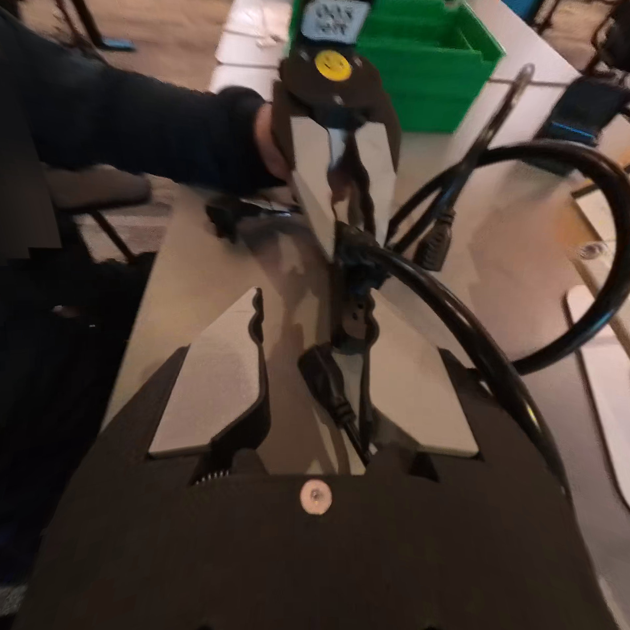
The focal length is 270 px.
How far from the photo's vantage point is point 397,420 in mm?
68

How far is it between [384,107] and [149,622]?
263mm

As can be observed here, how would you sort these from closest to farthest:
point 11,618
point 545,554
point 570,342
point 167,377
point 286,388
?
point 545,554, point 167,377, point 570,342, point 286,388, point 11,618

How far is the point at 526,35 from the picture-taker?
664 millimetres

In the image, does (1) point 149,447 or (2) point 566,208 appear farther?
(2) point 566,208

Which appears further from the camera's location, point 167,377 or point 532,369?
point 532,369

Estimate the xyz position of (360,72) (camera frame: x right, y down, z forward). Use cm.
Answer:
(3.3, -17.8, 19.4)

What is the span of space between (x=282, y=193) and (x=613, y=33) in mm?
2756

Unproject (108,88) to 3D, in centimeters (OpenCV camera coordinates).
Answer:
(-21.3, -23.3, 27.3)

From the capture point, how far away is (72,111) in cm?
27.3

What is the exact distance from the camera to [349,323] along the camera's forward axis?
214 mm

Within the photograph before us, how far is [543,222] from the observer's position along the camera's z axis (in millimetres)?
348

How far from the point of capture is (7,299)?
23.3cm

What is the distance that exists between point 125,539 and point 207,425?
0.025m

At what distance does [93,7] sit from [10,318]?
403.1 cm

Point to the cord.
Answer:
(444, 292)

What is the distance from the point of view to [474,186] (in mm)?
374

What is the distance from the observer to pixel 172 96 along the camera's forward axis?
0.897 feet
